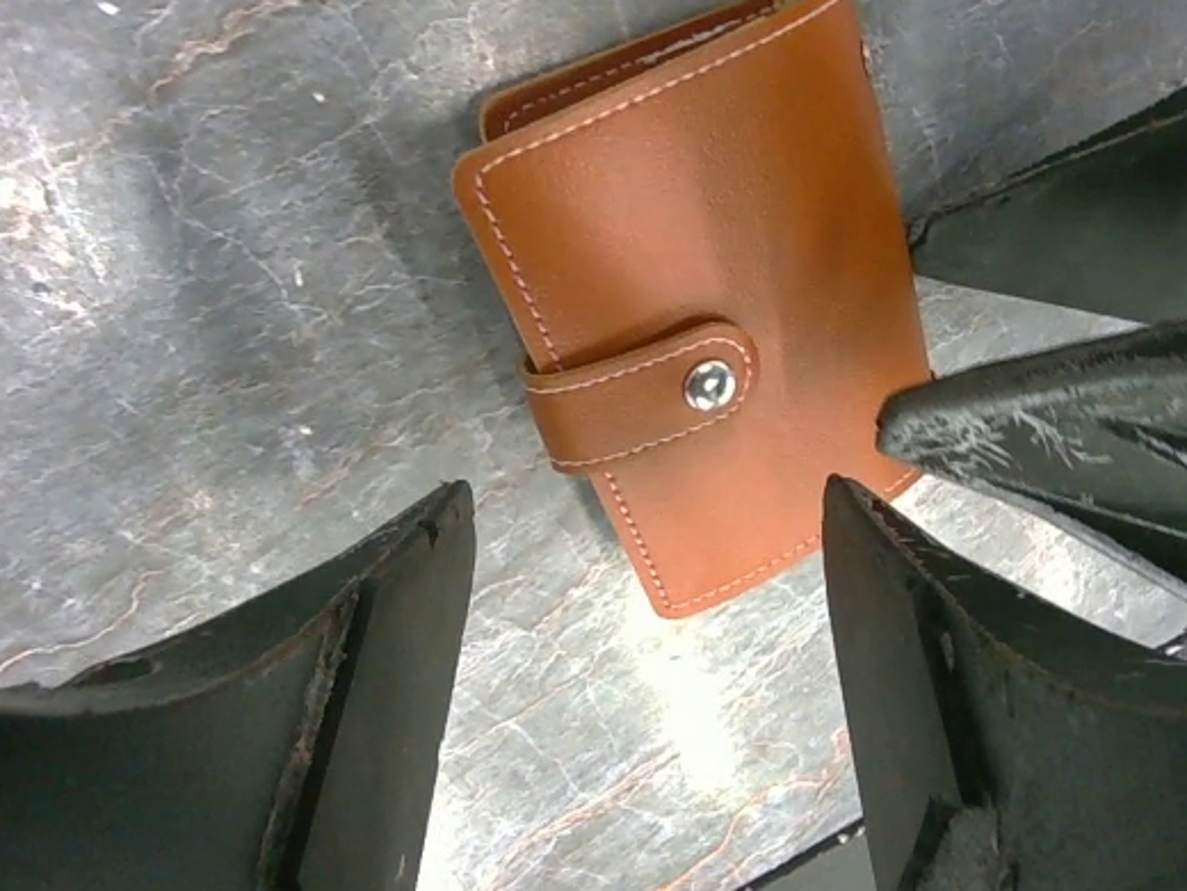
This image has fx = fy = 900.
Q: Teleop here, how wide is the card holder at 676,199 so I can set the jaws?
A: 7.8 cm
